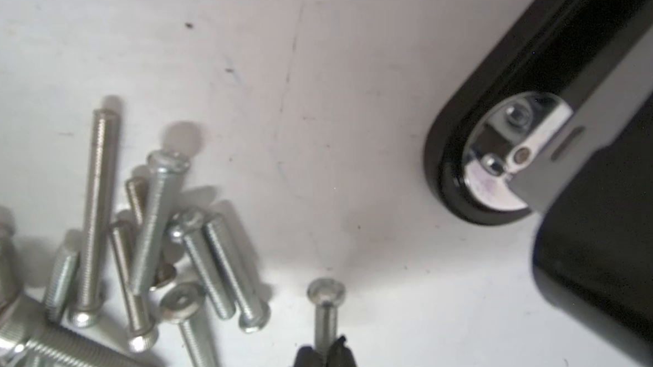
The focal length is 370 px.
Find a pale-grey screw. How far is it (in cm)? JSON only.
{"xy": [255, 312], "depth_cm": 10.6}
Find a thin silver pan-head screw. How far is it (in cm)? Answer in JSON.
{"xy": [86, 310], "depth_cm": 10.0}
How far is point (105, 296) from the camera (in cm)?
10.3
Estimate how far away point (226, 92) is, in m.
0.086
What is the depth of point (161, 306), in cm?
10.5
